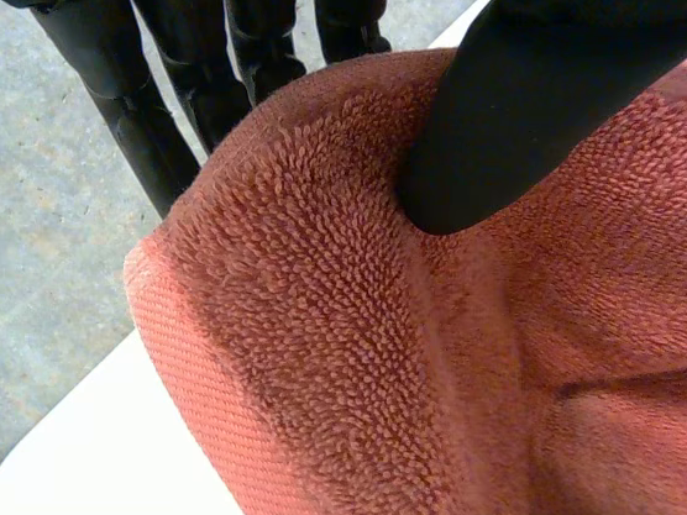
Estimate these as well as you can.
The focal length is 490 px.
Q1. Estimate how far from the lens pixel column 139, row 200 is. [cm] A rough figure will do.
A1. 61 centimetres

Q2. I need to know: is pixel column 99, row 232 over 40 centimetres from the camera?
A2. yes

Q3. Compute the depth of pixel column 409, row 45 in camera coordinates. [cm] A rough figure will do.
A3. 75 centimetres

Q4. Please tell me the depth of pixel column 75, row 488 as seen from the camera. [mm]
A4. 416 millimetres

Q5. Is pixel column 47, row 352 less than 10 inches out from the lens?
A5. no

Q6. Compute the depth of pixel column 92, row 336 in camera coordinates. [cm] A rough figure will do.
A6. 62 centimetres

